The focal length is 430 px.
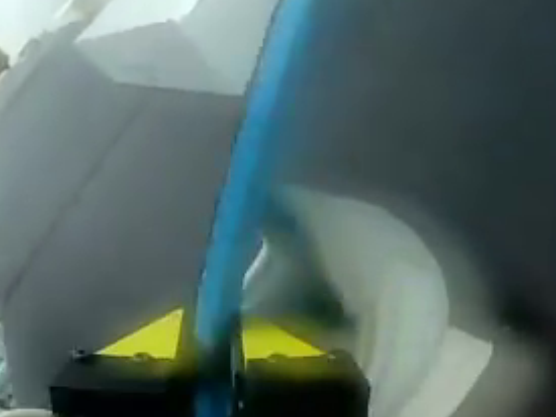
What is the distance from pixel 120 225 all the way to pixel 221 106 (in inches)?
6.20

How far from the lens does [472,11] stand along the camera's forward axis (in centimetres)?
27.9

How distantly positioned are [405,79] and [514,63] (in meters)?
0.082

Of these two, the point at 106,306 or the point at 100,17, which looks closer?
the point at 106,306

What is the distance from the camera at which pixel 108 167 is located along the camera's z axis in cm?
49.9

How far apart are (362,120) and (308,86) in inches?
3.04

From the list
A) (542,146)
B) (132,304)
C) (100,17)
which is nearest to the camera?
(542,146)

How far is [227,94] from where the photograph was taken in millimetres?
418

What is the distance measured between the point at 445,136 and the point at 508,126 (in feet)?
0.135

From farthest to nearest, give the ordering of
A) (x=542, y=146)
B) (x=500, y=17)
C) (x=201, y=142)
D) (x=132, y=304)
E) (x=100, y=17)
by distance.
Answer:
1. (x=100, y=17)
2. (x=201, y=142)
3. (x=132, y=304)
4. (x=500, y=17)
5. (x=542, y=146)

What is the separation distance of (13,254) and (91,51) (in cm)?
33.6

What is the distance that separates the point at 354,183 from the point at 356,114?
0.060m

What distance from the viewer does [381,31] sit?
1.084 feet

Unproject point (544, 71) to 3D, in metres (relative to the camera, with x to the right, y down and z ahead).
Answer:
(0.170, -0.077, 0.219)

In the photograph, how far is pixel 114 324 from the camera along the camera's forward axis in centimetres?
33.2

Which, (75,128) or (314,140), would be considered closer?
(314,140)

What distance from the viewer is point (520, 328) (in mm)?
169

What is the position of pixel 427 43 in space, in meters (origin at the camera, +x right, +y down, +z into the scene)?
(0.117, -0.120, 0.292)

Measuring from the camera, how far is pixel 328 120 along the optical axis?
1.030ft

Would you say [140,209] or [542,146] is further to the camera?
[140,209]

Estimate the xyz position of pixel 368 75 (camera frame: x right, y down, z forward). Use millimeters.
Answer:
(72, -99, 313)

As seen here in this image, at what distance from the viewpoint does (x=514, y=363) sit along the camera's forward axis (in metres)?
0.162

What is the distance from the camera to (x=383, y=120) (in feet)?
0.927
